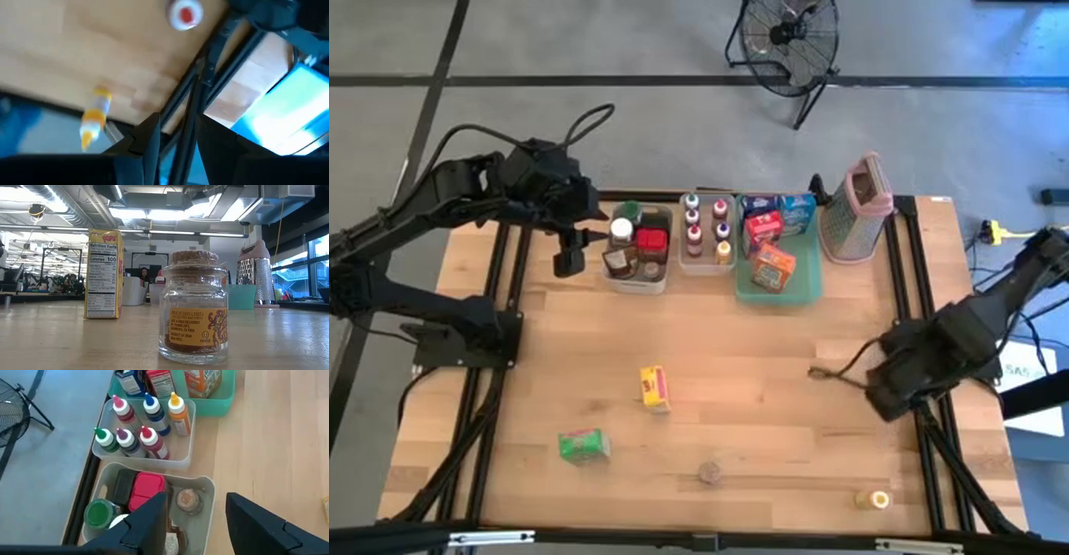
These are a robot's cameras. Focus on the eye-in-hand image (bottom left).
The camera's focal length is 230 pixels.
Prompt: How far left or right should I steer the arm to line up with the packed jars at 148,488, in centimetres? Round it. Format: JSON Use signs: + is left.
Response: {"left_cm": 5}

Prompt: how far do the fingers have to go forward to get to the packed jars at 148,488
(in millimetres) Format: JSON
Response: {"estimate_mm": 227}

